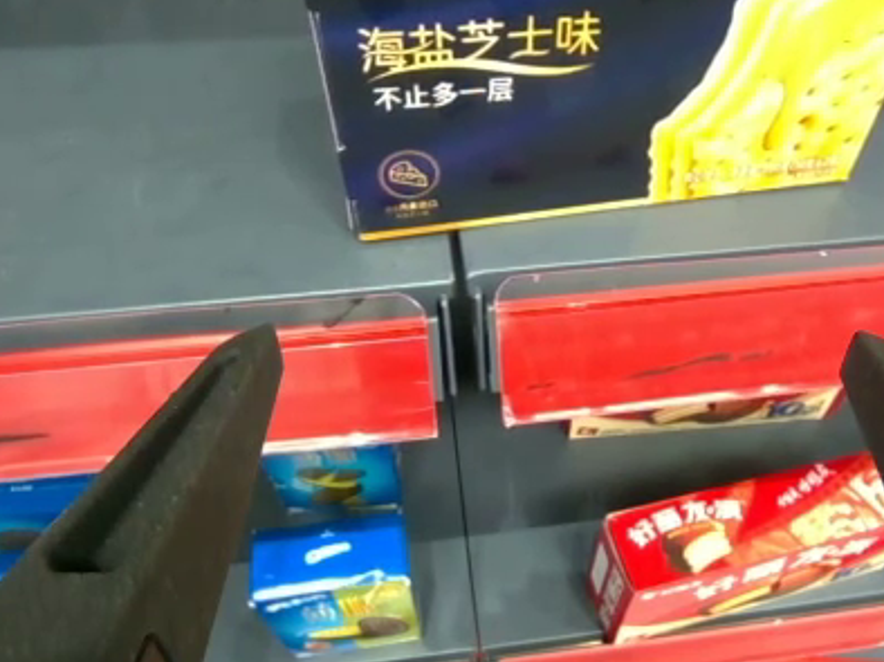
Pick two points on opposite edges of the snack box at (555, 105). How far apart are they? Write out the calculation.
Actual size ≈ 16.2 cm
Edges: (330, 105), (880, 105)
Size in the image = 880 - 330 = 550 px
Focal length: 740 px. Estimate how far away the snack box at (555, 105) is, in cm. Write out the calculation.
Depth = focal length · actual size / size in the image = 740 · 16.2 / 550 = 21.8 cm
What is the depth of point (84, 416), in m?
0.217
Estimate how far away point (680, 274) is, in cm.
22.7
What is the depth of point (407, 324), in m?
0.216
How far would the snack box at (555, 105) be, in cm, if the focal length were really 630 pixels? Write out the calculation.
Depth = focal length · actual size / size in the image = 630 · 16.2 / 550 = 18.6 cm
